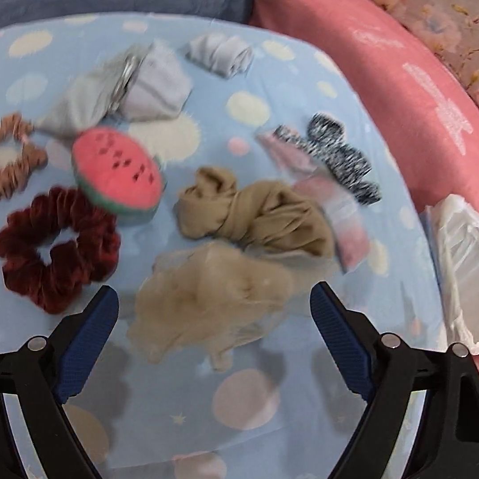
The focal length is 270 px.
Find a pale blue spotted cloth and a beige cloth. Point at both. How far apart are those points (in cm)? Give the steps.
Pale blue spotted cloth: at (173, 429), depth ~ 13.0 cm
Beige cloth: at (269, 215), depth ~ 16.4 cm
Offset across the image ~ 14.8 cm
Depth offset = 16.4 - 13.0 = 3.4 cm
Straight-line distance = sqrt(offset across the image**2 + depth offset**2) = sqrt(14.8**2 + 3.4**2) = 15.2 cm
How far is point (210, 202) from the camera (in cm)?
16.4
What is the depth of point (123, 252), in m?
0.172
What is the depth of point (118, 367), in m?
0.141
